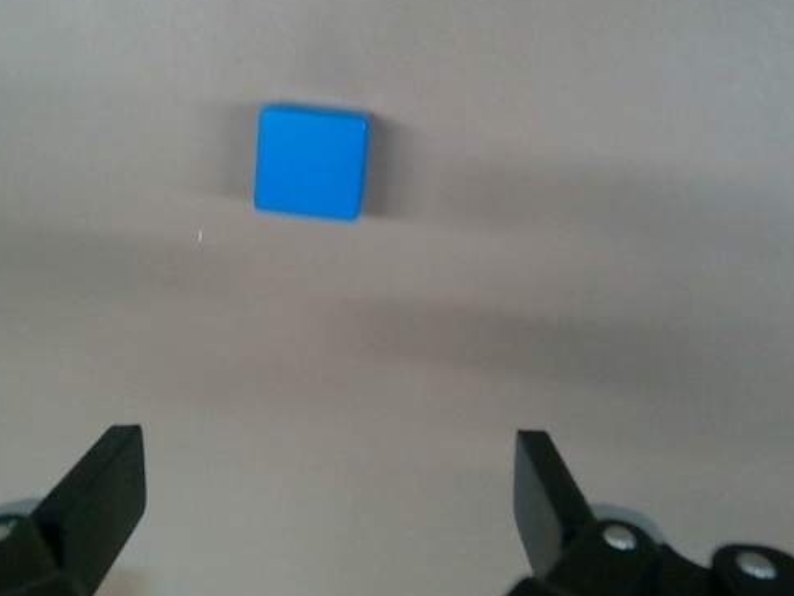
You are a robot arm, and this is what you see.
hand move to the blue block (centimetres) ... left: 2, then up: 8, then forward: 14
